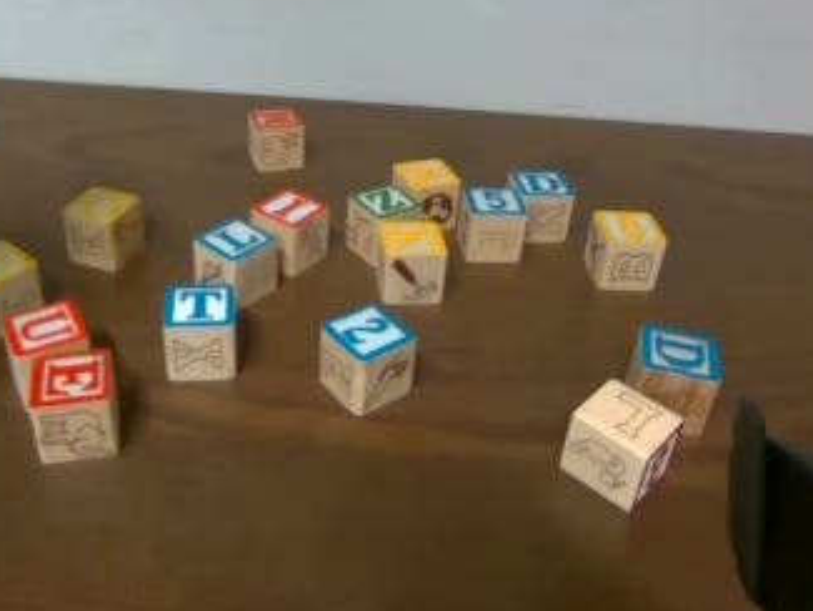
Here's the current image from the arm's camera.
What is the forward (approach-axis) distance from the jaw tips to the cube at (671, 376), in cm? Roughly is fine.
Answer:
20 cm
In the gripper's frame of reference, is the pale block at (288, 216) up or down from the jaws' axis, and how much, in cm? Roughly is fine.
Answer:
down by 10 cm
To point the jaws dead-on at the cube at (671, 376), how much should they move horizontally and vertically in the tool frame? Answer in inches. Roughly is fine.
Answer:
right by 6 in and down by 5 in
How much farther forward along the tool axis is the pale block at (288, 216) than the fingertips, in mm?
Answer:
307 mm
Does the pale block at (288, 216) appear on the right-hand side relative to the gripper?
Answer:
no
